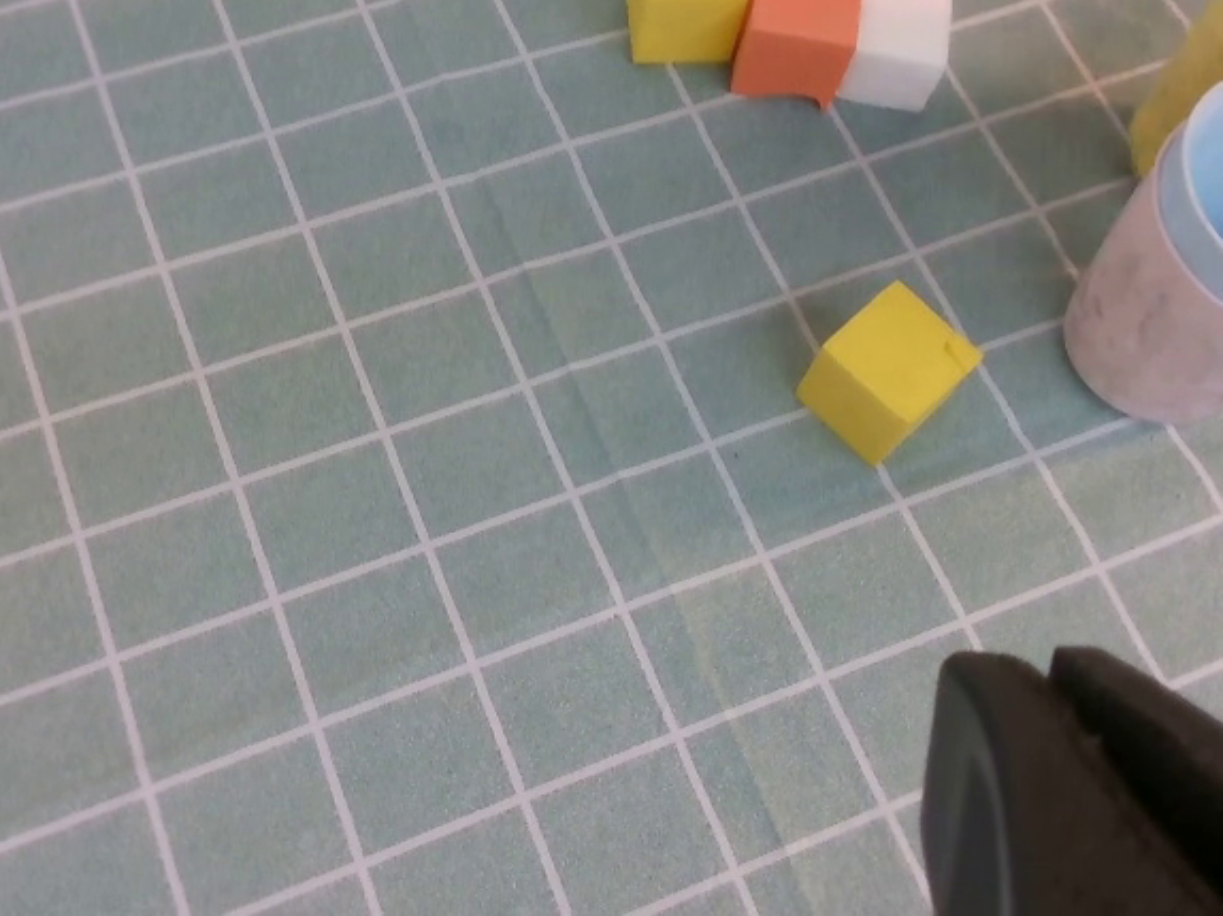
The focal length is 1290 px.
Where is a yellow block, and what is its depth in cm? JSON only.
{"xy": [893, 363], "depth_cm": 38.6}
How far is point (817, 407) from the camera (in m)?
0.413
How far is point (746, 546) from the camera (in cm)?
39.8
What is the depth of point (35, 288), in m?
0.426
